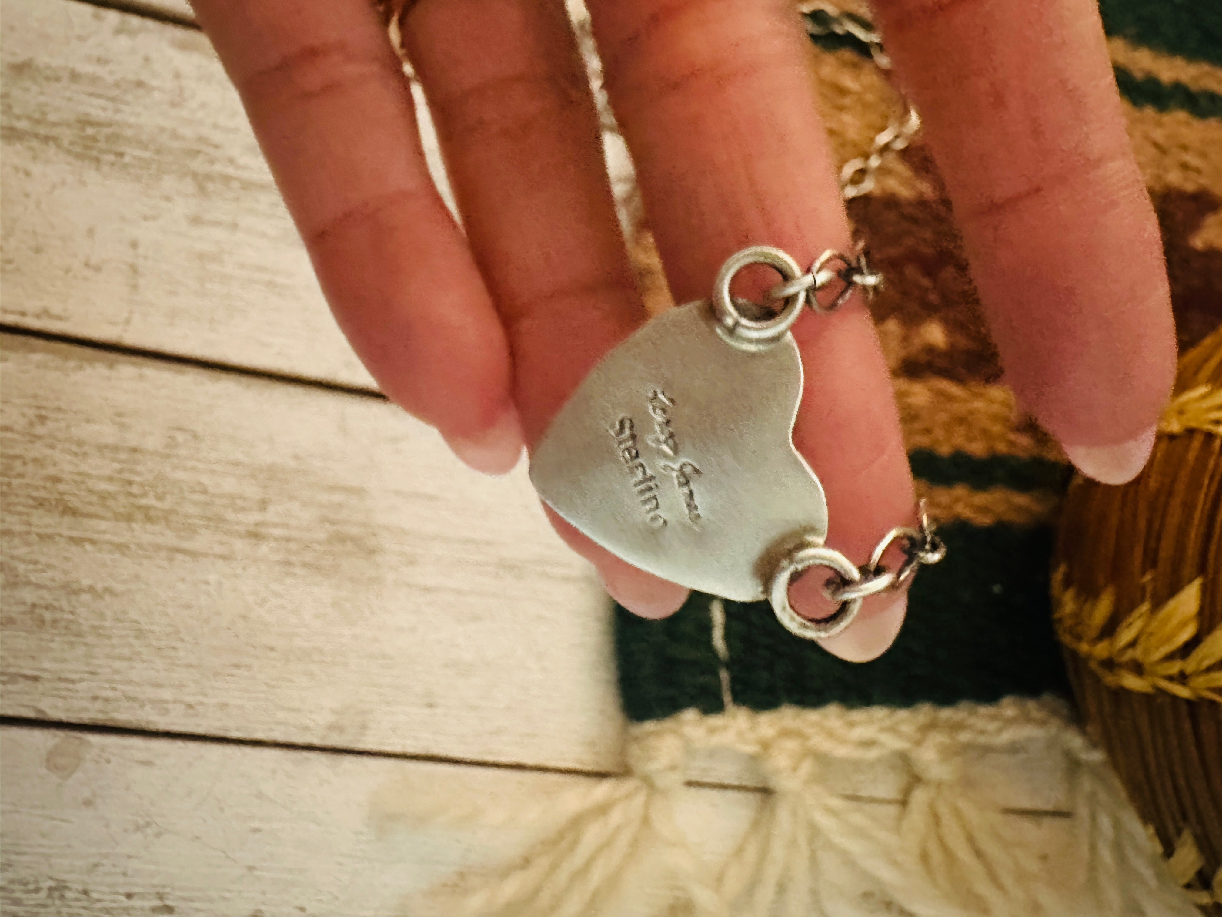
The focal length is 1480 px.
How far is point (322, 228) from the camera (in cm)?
11.5
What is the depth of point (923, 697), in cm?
14.7
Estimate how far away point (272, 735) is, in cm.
13.4
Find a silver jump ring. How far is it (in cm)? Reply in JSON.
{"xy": [737, 319], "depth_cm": 10.8}
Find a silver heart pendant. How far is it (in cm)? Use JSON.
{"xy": [717, 451], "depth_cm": 11.1}
